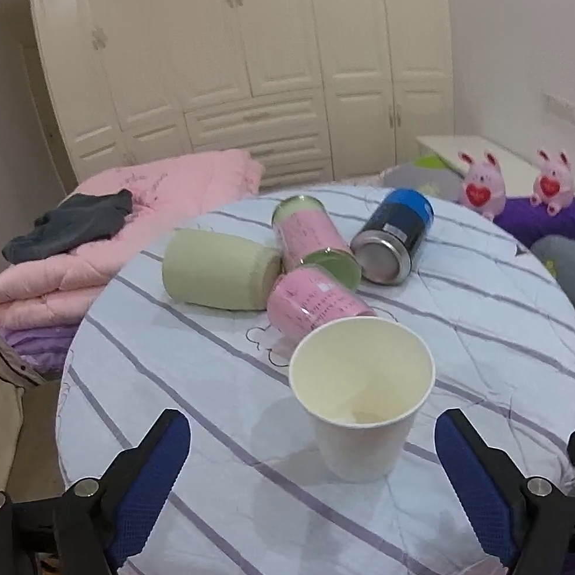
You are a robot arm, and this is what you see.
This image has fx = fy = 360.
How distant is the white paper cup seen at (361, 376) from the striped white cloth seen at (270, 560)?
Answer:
13cm
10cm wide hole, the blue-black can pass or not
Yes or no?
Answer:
yes
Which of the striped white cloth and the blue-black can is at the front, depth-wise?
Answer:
the striped white cloth
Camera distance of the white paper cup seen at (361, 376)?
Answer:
22cm
